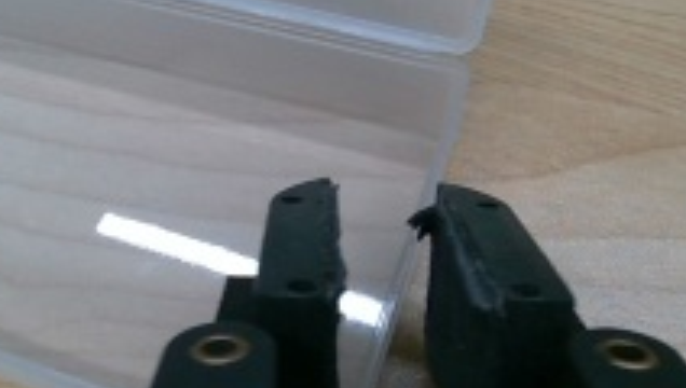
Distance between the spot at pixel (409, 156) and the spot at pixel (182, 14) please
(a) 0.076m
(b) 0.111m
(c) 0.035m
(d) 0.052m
(d) 0.052m
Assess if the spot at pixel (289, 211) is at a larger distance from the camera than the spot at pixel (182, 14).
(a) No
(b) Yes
(a) No
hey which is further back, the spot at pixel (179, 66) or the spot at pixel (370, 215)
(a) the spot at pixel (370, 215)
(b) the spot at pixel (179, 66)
(b) the spot at pixel (179, 66)
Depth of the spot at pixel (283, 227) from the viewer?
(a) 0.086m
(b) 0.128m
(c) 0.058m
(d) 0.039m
(a) 0.086m
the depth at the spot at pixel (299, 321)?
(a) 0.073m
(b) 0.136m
(a) 0.073m
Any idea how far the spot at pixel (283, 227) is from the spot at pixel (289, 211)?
0.004m
